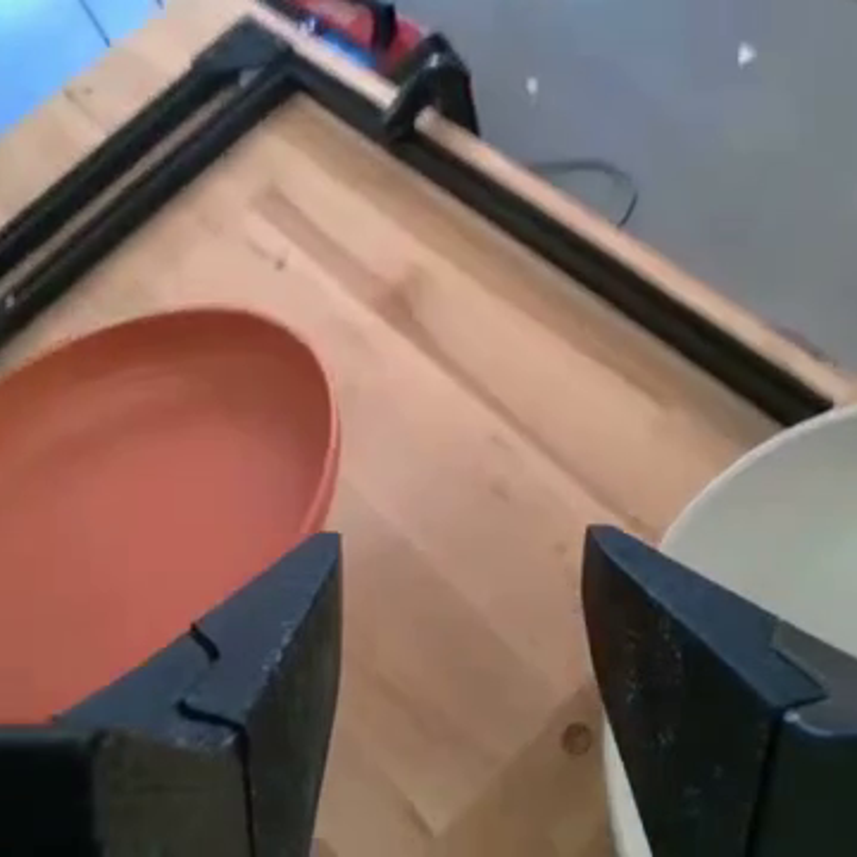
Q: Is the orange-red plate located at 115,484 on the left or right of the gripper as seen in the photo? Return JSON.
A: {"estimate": "left"}
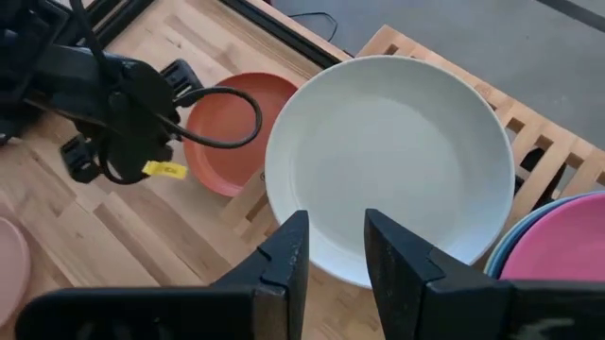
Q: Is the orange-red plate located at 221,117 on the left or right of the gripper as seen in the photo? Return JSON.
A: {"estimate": "left"}
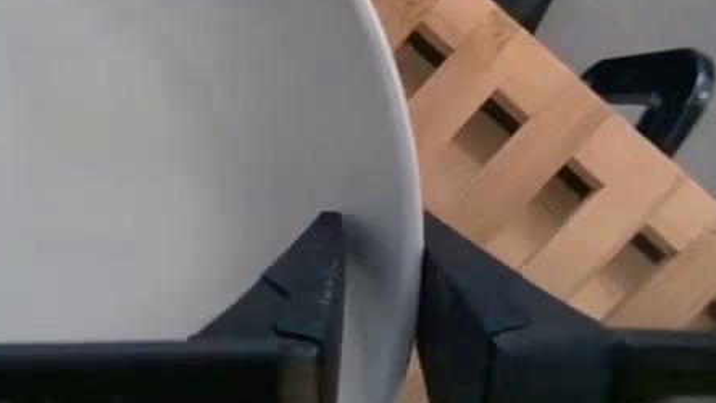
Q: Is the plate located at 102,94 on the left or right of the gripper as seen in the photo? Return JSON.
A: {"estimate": "left"}
